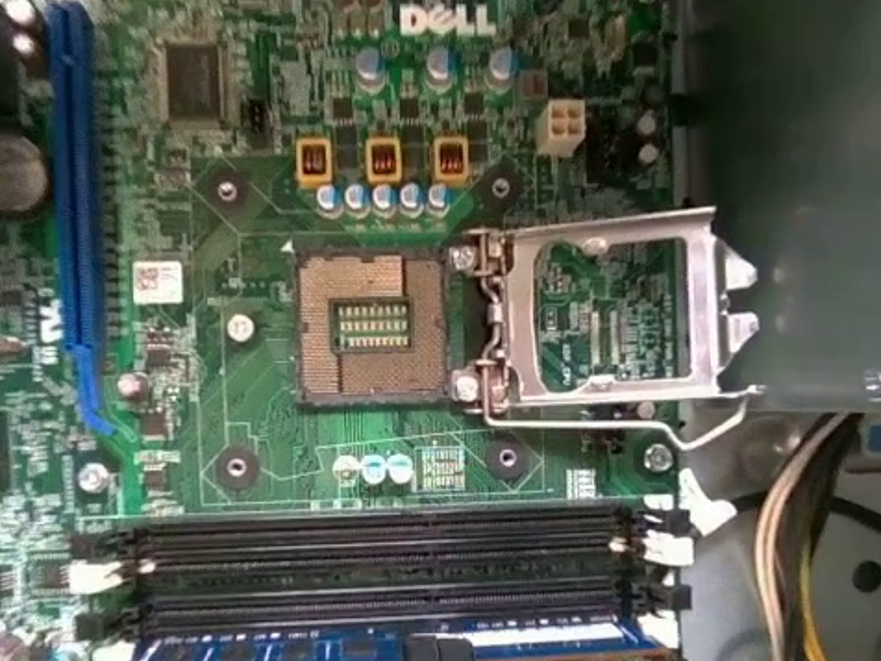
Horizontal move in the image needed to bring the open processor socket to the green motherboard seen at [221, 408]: left.
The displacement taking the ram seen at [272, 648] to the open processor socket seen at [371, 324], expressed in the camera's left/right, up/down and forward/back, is 25 mm to the right, 85 mm up and 10 mm forward.
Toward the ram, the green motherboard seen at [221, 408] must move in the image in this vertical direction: down.
